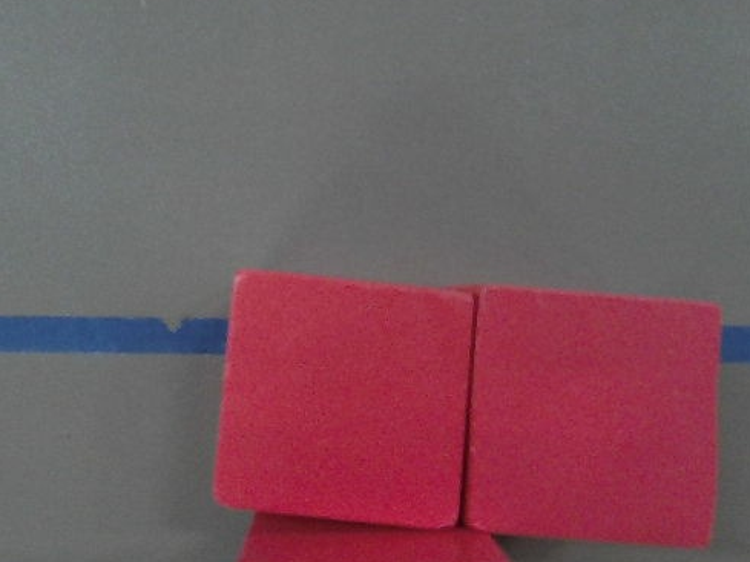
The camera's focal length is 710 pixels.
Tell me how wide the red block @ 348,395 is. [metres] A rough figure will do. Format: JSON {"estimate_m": 0.05}
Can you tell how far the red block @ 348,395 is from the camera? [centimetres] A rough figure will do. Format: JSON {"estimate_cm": 15}
